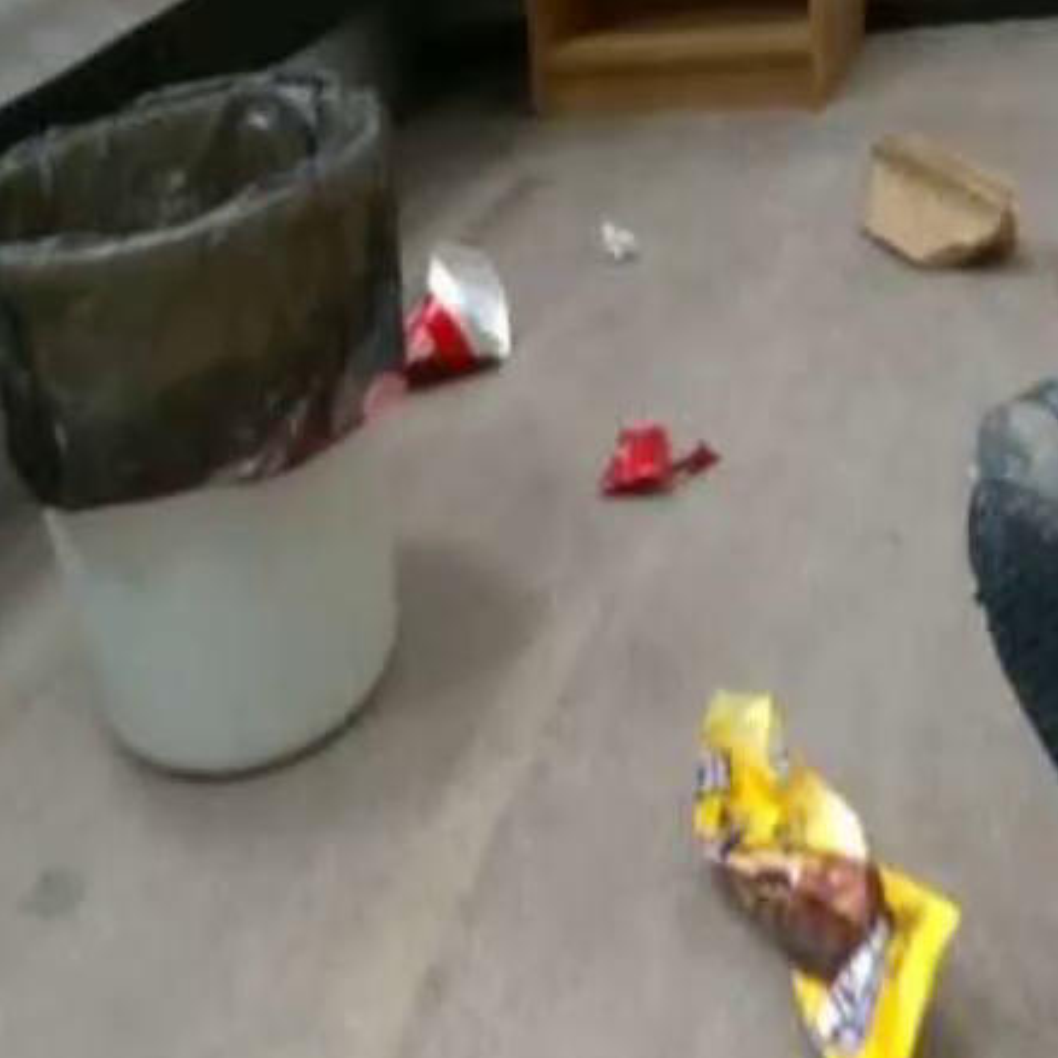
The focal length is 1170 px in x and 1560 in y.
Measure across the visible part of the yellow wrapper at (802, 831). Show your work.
True size ≈ 16.3 cm
Edge pixels: (723, 691), (919, 1037)
Size in the image = √((919 - 723)² + (1037 - 691)²) = 398 px
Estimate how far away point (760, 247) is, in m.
1.15
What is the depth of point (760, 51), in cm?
147.2
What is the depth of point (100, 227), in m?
0.76
